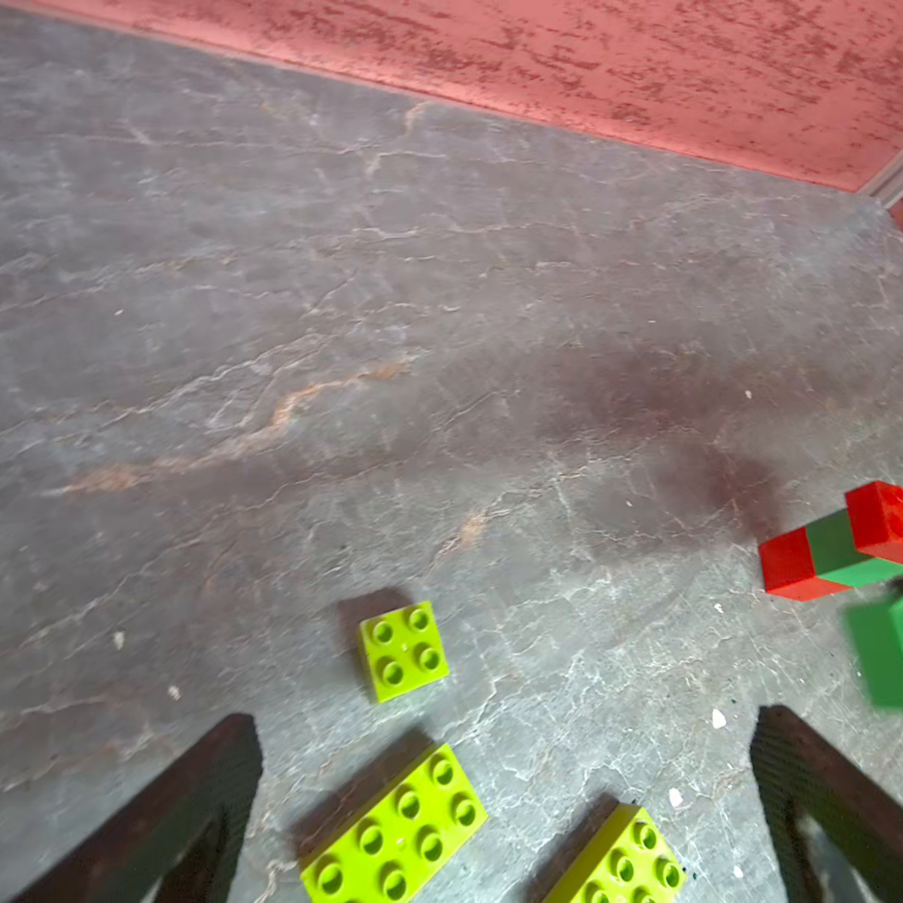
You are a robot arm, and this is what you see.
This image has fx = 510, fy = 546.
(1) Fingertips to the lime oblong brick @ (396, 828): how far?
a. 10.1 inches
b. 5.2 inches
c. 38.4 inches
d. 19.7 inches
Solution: b
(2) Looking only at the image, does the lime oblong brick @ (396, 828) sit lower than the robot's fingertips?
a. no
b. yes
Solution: b
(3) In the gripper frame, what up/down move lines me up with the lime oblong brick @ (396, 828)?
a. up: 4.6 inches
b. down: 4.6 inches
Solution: b
